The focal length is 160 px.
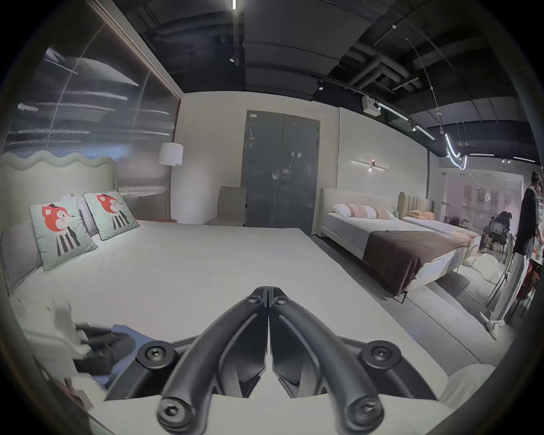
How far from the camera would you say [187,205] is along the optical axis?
2.71 meters

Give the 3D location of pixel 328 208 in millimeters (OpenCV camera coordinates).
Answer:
(1043, -183, 2879)

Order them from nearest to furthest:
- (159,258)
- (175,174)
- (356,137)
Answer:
(159,258) < (175,174) < (356,137)

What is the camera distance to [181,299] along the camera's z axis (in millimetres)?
420

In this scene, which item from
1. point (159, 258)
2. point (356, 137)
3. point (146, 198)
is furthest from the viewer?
point (356, 137)

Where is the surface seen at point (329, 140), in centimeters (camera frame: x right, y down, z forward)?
(116.5, -158.9, 289.1)

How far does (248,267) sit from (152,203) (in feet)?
7.56

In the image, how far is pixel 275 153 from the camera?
2.81 m

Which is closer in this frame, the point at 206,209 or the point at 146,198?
the point at 146,198

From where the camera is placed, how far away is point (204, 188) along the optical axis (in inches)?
107.03

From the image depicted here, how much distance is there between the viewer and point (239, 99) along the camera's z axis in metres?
2.49

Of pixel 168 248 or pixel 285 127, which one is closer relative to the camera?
pixel 168 248

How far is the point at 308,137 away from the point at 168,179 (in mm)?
2773

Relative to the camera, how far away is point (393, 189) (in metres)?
3.27

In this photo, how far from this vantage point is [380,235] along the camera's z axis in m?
1.47

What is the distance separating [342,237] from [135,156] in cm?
312.1

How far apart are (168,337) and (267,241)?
2.726 feet

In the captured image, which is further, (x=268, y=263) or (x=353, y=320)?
(x=268, y=263)

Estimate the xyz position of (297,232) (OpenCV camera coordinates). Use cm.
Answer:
(20.7, 12.1, 132.5)

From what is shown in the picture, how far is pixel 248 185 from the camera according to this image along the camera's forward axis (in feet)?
9.36

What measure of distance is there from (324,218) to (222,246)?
2371mm

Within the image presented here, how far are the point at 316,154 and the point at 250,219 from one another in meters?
1.80

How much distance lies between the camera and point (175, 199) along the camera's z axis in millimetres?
2646
